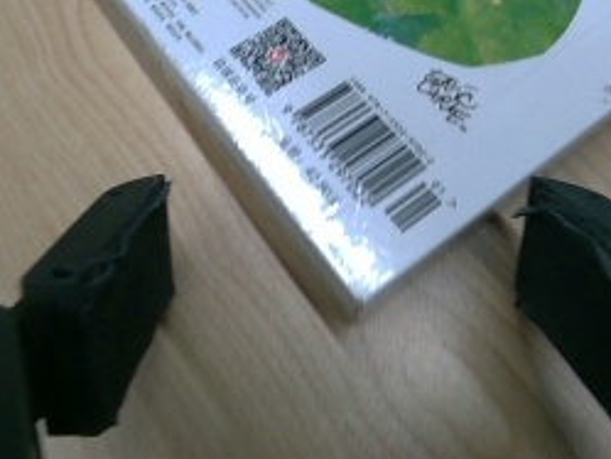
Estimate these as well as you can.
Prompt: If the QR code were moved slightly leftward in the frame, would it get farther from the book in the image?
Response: yes

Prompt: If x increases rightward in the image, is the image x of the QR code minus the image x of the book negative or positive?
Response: negative

